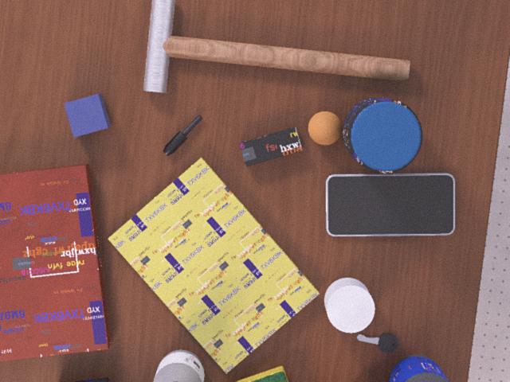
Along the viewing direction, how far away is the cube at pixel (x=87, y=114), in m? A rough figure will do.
approx. 1.8 m
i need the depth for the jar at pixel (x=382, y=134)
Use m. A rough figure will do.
approx. 1.7 m
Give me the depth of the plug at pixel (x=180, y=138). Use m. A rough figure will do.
approx. 1.9 m
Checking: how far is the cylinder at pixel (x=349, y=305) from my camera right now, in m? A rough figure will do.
approx. 1.8 m
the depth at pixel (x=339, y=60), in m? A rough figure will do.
approx. 1.9 m
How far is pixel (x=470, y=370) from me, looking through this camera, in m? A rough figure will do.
approx. 2.6 m
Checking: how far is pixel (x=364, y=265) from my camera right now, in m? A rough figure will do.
approx. 1.9 m
